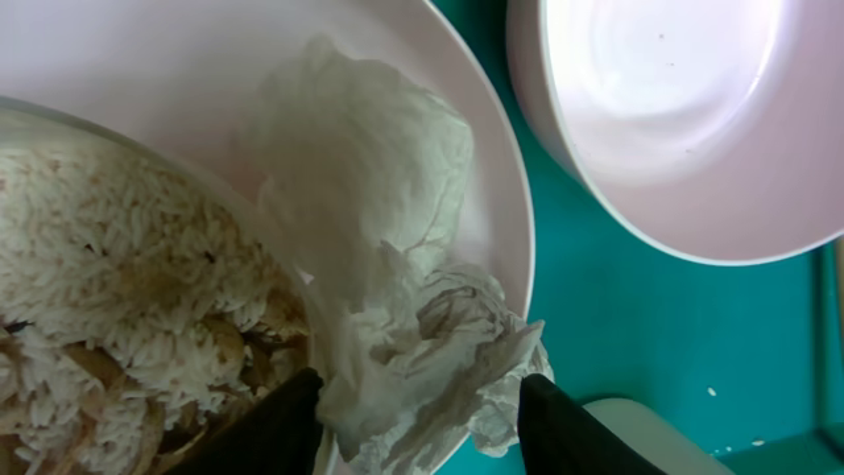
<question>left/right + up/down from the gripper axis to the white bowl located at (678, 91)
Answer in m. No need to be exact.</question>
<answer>Right: 0.08 m, then up: 0.05 m</answer>
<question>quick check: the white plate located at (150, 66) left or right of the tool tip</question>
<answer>Left</answer>
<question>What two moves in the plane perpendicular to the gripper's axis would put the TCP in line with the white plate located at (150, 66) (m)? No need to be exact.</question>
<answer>Left: 0.07 m, then up: 0.06 m</answer>
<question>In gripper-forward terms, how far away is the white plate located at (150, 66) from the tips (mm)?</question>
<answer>~40 mm</answer>
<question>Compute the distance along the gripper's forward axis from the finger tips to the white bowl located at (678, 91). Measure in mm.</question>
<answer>~71 mm</answer>
